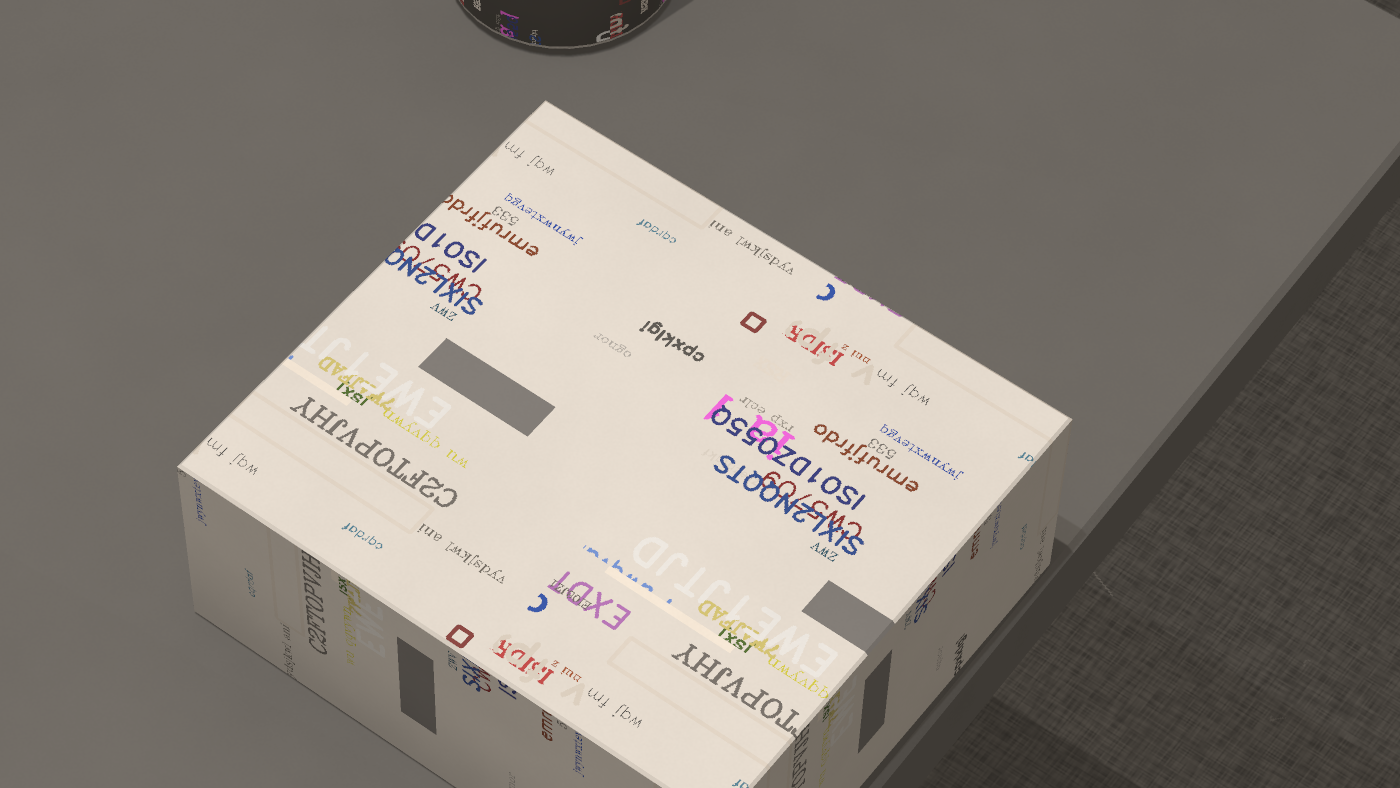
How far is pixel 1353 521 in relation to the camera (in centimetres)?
213.0

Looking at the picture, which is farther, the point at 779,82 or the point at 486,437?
the point at 779,82

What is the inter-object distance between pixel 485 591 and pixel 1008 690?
1.00 m

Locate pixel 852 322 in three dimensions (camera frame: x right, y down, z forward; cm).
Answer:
(3.8, -1.8, 113.9)

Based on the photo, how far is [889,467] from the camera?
43.85 inches

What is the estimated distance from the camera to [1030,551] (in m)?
1.16

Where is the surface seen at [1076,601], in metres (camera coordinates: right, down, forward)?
(0.174, 0.096, 2.101)

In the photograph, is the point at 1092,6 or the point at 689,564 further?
the point at 1092,6

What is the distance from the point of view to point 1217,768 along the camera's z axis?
6.727 ft

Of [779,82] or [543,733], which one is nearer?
[543,733]

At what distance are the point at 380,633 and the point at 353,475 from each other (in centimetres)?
4.0

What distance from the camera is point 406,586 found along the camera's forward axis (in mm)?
1090

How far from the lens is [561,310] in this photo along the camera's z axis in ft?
3.74

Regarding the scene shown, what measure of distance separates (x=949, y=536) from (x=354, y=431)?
0.15 meters

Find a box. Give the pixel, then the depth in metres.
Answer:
[620,493], 1.107 metres

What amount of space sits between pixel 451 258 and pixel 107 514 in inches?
4.59

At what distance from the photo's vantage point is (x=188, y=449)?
119.3cm

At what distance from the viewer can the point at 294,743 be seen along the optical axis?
1141mm
